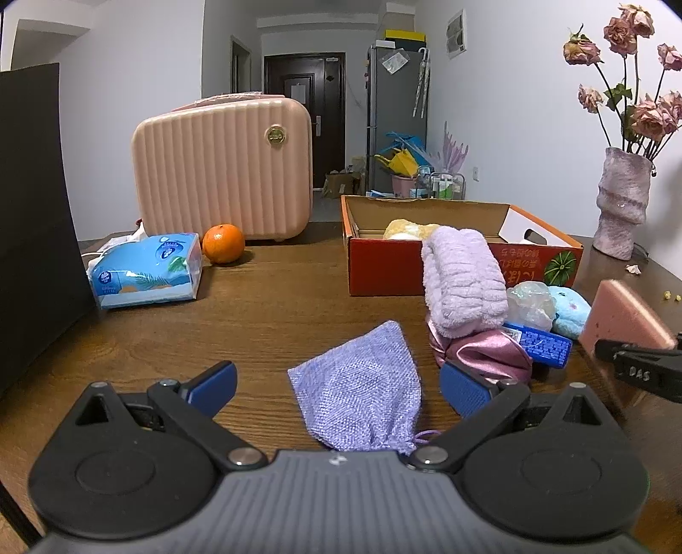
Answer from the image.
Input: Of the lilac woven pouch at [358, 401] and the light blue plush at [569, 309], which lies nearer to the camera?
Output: I'd say the lilac woven pouch.
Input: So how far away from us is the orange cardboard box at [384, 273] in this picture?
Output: About 13.8 inches from the camera.
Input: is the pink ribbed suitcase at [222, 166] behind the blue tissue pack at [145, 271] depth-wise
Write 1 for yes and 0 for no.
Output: 1
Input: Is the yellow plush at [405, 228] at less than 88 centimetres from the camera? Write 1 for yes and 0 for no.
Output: 1
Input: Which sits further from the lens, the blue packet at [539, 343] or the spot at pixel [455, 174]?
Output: Looks like the spot at pixel [455, 174].
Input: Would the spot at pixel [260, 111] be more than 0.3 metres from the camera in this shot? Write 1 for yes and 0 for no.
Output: 1
